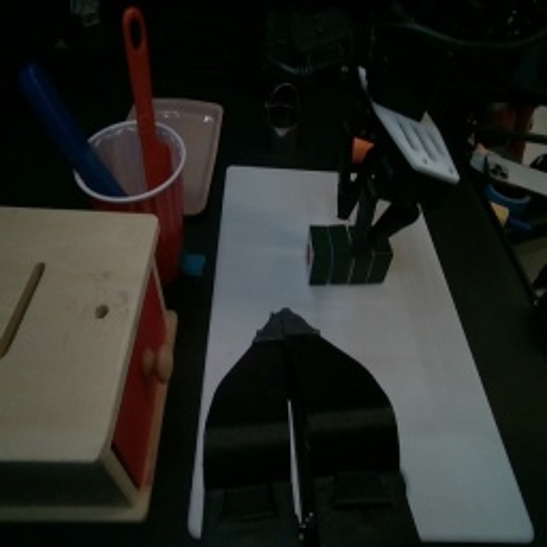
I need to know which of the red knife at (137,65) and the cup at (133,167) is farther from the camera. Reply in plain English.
That would be the cup.

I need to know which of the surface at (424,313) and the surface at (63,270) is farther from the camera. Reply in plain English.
That would be the surface at (424,313).

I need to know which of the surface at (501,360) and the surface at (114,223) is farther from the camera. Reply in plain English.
That would be the surface at (501,360).

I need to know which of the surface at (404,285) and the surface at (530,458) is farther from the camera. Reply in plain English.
That would be the surface at (404,285).

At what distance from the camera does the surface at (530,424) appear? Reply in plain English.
It's about 23.1 cm away.

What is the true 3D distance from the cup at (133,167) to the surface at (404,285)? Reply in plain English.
About 24.2 cm, straight-line.

